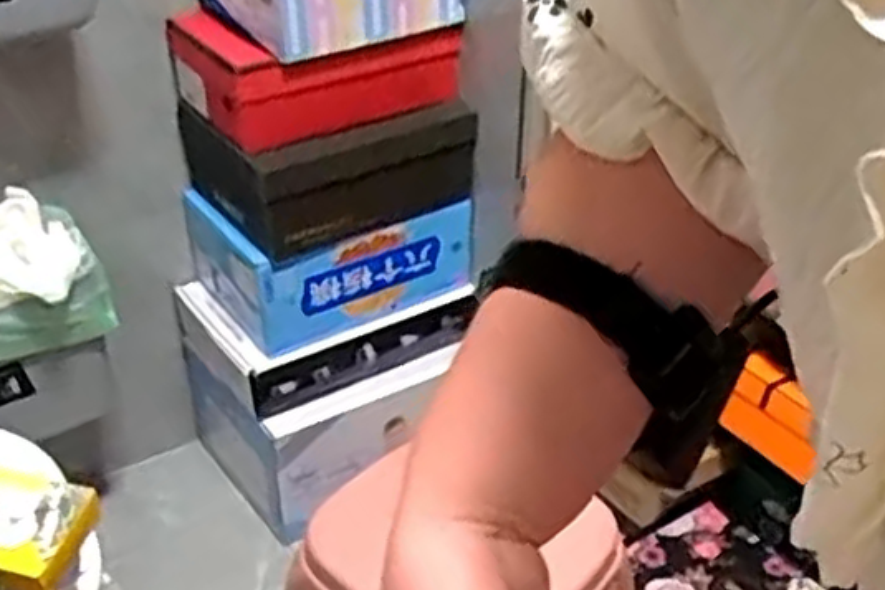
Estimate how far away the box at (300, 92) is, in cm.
122.6
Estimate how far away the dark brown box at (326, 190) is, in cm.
129.0
